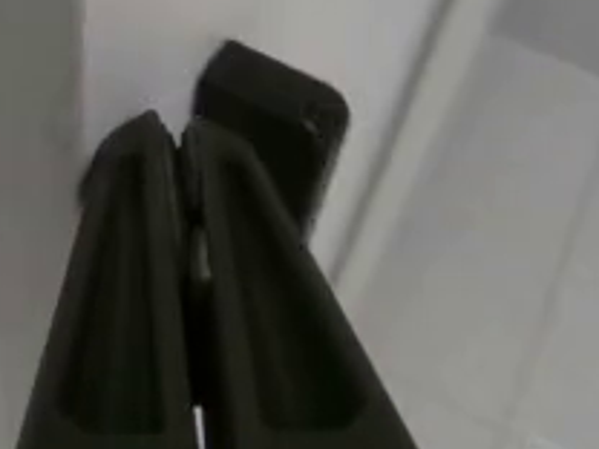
camera range to the spot at x=479, y=251: 94.5 cm.
sensor-to-spot at x=531, y=248 distance: 95.3 cm.
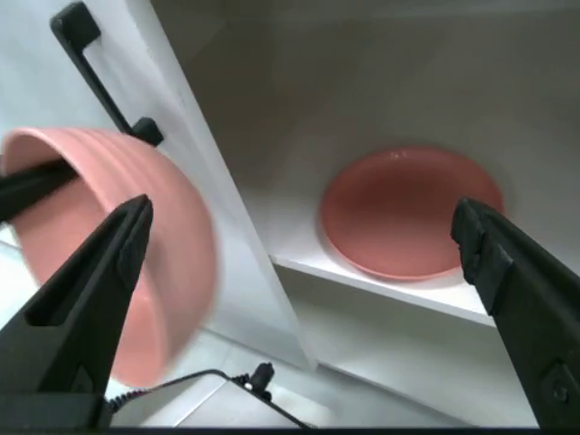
camera range to the spot at x=254, y=324: 56.2 cm.
sensor-to-spot at x=541, y=206 distance: 35.0 cm.
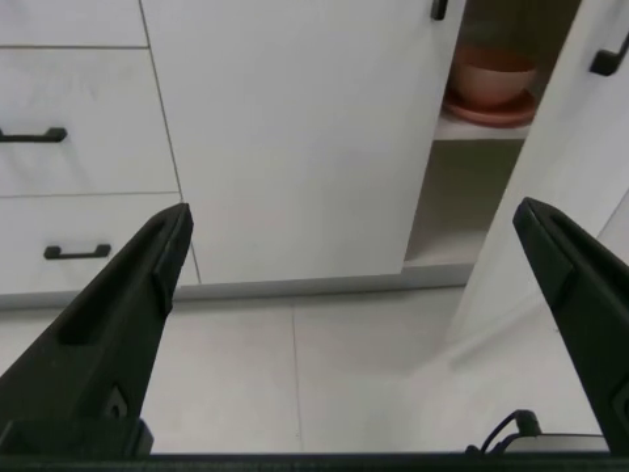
camera range to the spot at x=427, y=39: 54.1 cm.
sensor-to-spot at x=351, y=323 distance: 86.0 cm.
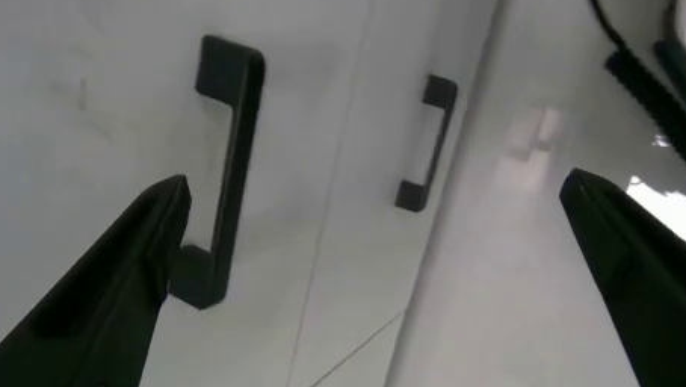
camera range to the spot at x=114, y=85: 13.6 cm.
sensor-to-spot at x=254, y=369 distance: 25.4 cm.
